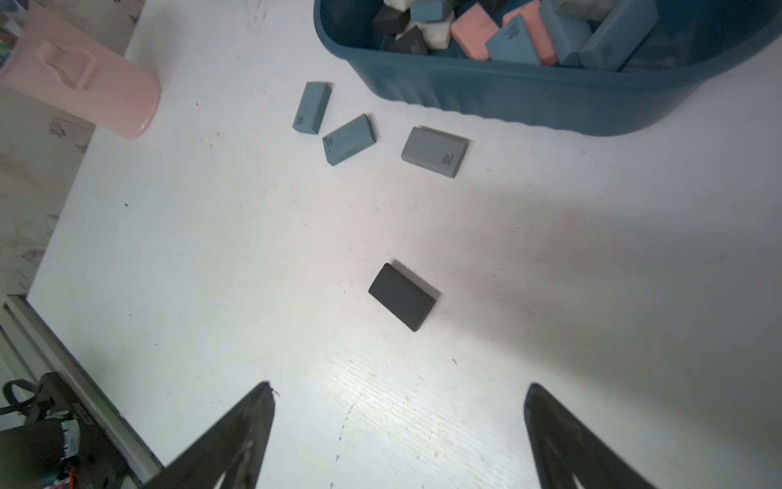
[request] What's one of the blue erasers's width?
[reply] A grasp on one of the blue erasers requires a jaw opening of about 0.027 metres.
[request] Give me the longest visible dimension of one of the blue erasers.
[reply] The physical length of one of the blue erasers comes to roughly 0.047 metres.
[request] Who is nearer to the camera, the blue erasers or the storage box?
[reply] Looking at the blue erasers and the storage box, what sits nearer the lens is the storage box.
[request] Give your best guess for how wide the black eraser is.
[reply] The width of the black eraser is 0.026 metres.
[request] I'd like the distance from the camera to the black eraser.
[reply] The estimated depth of the black eraser from the camera is 0.194 metres.
[request] How much is the distance from the storage box seen at (508, 97) to the black eraser seen at (401, 296)?
[reply] The segment joining the storage box and the black eraser has a length of 0.134 metres.
[request] Roughly how long would you say the black eraser is?
[reply] The length of the black eraser is about 0.044 metres.
